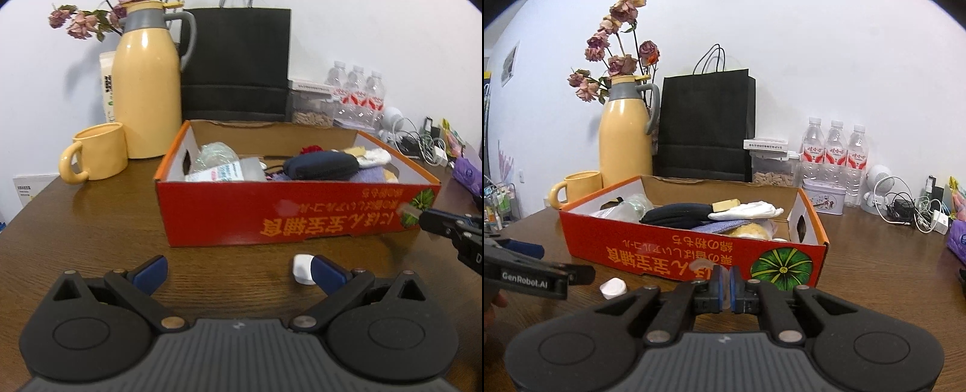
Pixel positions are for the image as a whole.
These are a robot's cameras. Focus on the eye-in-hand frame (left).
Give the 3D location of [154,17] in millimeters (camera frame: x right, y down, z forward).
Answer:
(-156, -333, 284)

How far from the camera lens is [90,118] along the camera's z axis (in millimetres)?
592

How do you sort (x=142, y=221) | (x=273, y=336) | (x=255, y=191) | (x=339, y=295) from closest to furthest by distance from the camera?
1. (x=273, y=336)
2. (x=339, y=295)
3. (x=255, y=191)
4. (x=142, y=221)

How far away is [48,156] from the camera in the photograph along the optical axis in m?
0.648

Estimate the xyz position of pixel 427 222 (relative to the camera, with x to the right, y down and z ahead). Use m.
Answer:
(0.172, 0.019, 0.153)

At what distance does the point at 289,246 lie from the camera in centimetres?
21.1

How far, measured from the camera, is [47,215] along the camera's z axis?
0.763ft

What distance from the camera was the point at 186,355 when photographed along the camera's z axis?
0.045m

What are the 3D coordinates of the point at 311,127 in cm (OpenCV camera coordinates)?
(12.8, -13.4, 37.8)

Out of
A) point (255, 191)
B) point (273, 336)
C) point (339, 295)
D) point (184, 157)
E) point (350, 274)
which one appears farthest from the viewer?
point (184, 157)

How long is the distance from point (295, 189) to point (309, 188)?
0.041ft

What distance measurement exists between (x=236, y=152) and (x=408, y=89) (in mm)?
655

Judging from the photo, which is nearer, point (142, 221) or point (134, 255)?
point (134, 255)

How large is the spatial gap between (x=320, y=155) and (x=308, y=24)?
512 mm

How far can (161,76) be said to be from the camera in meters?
0.335

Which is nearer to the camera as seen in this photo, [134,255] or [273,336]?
[273,336]

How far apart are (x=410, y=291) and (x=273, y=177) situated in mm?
230

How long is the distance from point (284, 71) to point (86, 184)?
0.460m

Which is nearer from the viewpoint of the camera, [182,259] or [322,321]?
[322,321]

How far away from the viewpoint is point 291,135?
1.260 feet

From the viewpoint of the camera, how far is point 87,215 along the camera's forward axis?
24.1cm

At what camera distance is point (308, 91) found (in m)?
0.430

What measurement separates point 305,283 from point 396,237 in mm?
146
